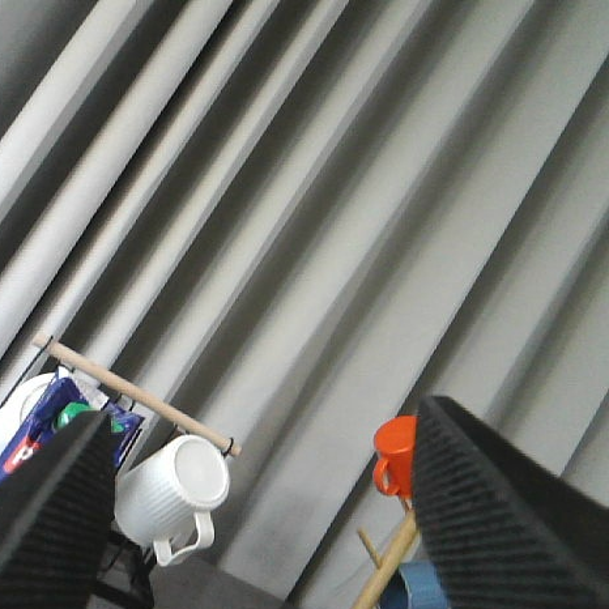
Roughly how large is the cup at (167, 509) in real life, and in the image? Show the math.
Actual size ≈ 11.7 cm
Edge pixels: (128, 538), (227, 467)
Size in pixels = √((227 − 128)² + (538 − 467)²) = 122 px
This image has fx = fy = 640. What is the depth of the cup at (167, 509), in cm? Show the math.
Distance from the camera = focal length × actual size ÷ size in pixels = 640 × 11.7 ÷ 122 = 61.4 cm
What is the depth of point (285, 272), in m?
0.875
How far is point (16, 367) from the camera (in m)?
0.749
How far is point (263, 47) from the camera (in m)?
0.850
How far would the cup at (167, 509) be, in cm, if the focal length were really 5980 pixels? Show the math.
Distance from the camera = focal length × actual size ÷ size in pixels = 5980 × 11.7 ÷ 122 = 573.5 cm
